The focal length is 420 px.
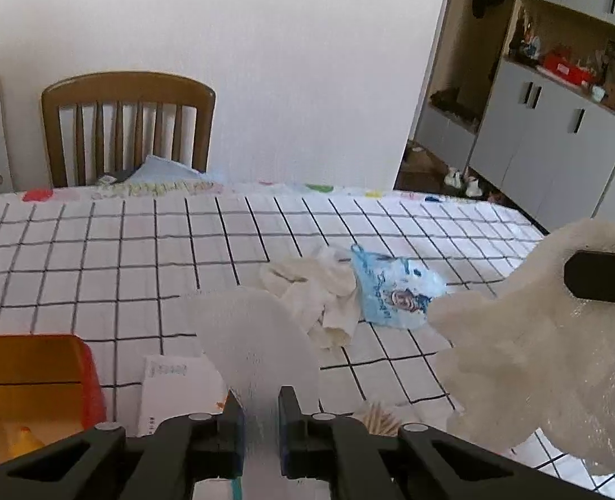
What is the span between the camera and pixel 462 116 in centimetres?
268.9

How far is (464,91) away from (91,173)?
265.7 cm

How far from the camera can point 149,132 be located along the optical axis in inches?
40.19

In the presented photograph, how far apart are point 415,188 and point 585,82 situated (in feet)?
4.154

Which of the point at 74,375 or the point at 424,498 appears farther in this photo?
the point at 74,375

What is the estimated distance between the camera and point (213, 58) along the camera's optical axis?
1.037 metres

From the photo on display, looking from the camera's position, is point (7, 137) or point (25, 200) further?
point (7, 137)

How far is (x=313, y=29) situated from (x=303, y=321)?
100.4cm

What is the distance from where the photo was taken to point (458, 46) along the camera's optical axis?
2.764m

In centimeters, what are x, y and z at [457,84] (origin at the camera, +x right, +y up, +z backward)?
(114.5, 126.1, -288.8)

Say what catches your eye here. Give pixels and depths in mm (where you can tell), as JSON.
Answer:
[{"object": "white checked cover", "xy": [95, 270], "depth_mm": 368}, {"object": "white paper slip", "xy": [174, 393], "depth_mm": 258}, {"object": "cream gauze cloth", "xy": [541, 347]}, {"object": "wooden chair", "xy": [130, 127], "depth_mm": 1016}, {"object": "red tin box", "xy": [34, 359], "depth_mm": 232}, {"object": "blue packet", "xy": [394, 291], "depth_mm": 422}]

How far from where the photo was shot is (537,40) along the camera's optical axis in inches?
84.62

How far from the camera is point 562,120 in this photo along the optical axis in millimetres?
1921

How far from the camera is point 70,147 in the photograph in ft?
3.224

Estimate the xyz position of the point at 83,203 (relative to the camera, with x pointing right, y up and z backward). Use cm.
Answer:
(-26.6, 6.2, -45.5)

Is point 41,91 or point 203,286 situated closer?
point 203,286

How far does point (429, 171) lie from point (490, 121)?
58.1 cm

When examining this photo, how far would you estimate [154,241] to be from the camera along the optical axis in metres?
0.422
